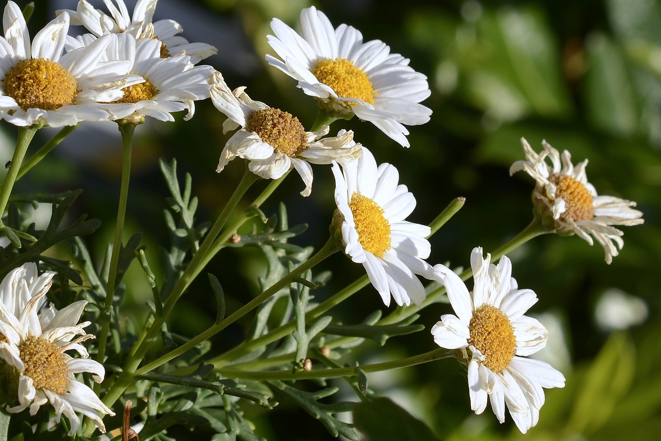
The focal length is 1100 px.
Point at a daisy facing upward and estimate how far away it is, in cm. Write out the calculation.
Pixel: (497, 340)
Edge pixels: (473, 250), (529, 428)
Size in pixels = √((529 - 473)² + (428 - 250)²) = 187 px
Actual size ≈ 4.4 cm
Distance from the camera = focal length × actual size / size in pixels = 1100 × 4.4 / 187 = 25.9 cm
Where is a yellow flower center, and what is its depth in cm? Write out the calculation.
Pixel: (40, 85)
Edge pixels: (5, 79), (78, 90)
Size in pixels = √((78 - 5)² + (90 - 79)²) = 74 px
Actual size ≈ 1.6 cm
Distance from the camera = focal length × actual size / size in pixels = 1100 × 1.6 / 74 = 23.8 cm
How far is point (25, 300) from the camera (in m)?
0.23
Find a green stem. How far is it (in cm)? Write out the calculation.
Pixel: (116, 242)
Edge pixels: (98, 385), (130, 125)
Size in pixels = √((130 - 98)² + (385 - 125)²) = 262 px
Actual size ≈ 6.2 cm
Distance from the camera = focal length × actual size / size in pixels = 1100 × 6.2 / 262 = 26.0 cm
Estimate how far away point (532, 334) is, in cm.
27.1
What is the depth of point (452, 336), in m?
0.25
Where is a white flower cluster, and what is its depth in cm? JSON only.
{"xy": [79, 67], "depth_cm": 24.3}
